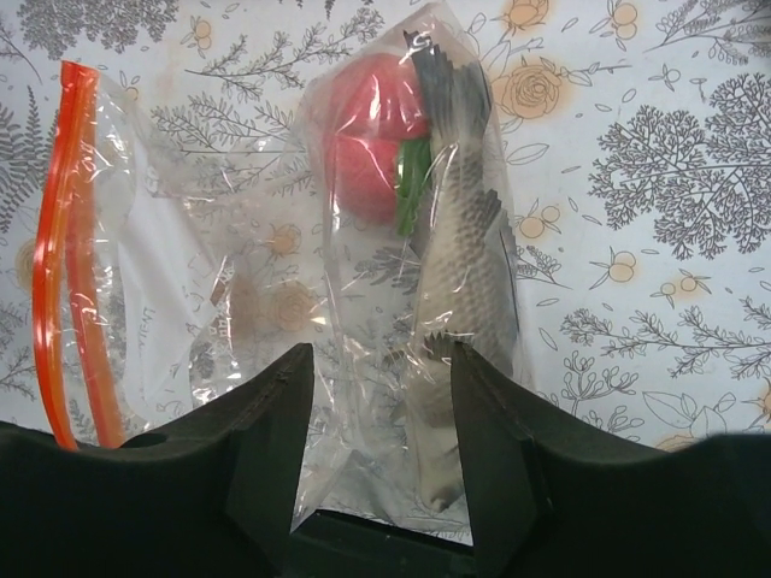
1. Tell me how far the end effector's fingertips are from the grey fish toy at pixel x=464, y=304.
Roughly 48 millimeters.
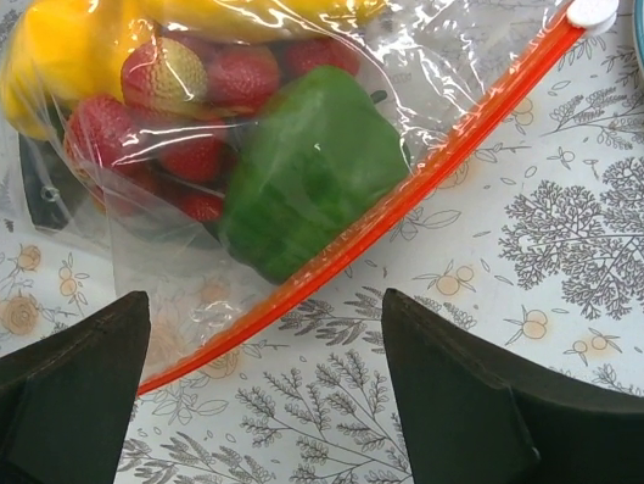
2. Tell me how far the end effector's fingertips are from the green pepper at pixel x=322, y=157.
Roughly 66 millimeters.
